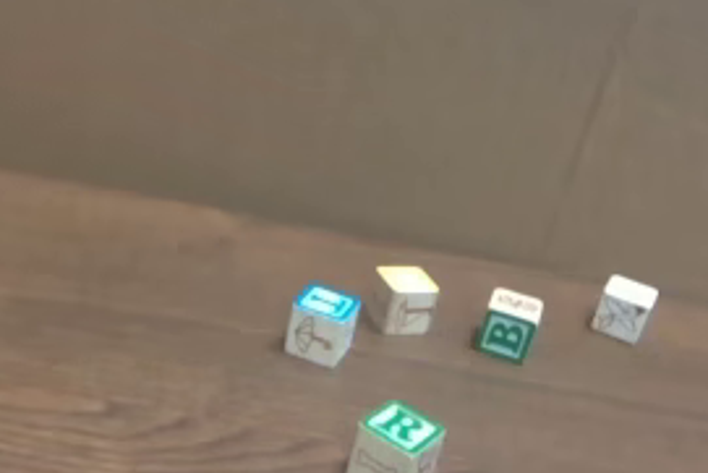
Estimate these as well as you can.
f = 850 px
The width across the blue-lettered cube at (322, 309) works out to 0.035 meters.
